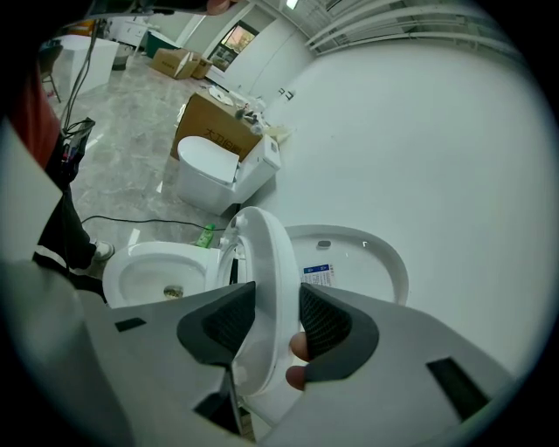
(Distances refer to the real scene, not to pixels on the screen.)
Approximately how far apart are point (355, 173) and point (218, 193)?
806 millimetres

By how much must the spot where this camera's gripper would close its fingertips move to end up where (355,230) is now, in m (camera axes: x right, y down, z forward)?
(0.209, -0.025, 0.214)

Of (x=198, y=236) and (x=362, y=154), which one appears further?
(x=198, y=236)

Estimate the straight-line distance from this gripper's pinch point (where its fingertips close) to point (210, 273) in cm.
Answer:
45.0

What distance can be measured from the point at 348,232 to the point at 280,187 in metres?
0.581

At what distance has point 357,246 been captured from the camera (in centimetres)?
32.7

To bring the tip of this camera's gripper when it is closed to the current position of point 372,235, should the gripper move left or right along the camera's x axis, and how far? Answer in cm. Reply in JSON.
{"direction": "right", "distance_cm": 24.5}

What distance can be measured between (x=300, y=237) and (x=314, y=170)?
1.340ft

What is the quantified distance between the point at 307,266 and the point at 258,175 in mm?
588

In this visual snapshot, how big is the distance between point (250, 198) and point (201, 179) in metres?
0.446

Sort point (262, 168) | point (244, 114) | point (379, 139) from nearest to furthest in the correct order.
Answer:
1. point (379, 139)
2. point (262, 168)
3. point (244, 114)

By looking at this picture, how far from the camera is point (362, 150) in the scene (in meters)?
0.475

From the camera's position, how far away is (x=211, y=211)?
1.032 meters

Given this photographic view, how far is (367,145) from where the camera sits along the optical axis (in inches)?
18.26

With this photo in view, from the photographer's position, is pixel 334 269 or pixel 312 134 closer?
pixel 334 269

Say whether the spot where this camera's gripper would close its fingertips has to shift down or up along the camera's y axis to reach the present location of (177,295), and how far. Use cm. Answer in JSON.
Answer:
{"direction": "down", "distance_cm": 32.7}

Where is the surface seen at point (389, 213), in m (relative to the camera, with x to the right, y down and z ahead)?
(0.340, -0.021, 0.334)

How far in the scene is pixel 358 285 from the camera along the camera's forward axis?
28.8 cm

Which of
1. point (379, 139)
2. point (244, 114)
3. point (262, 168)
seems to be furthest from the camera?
point (244, 114)

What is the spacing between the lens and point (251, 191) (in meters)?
0.855

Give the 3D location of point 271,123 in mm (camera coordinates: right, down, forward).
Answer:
(-107, -1383, 1637)

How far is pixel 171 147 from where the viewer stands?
0.918m

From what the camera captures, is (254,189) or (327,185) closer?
(327,185)

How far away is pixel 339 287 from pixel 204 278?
457mm

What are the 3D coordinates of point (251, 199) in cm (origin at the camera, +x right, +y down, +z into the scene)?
(-22.1, -17.2, 107.2)

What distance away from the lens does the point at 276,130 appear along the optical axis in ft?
3.208

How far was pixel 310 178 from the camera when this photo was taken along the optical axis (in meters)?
0.657
